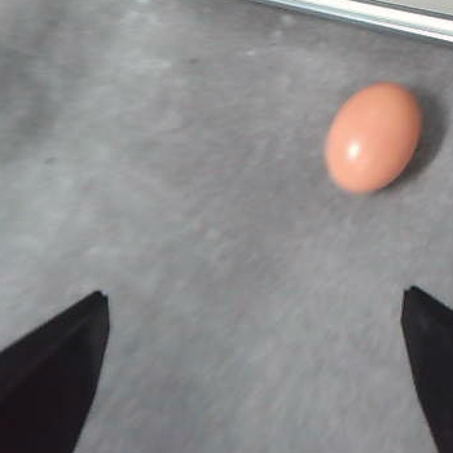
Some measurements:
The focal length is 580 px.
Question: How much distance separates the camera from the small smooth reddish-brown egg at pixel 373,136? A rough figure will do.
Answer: Approx. 28 cm

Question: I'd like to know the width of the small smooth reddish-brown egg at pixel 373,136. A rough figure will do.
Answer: Approx. 4 cm

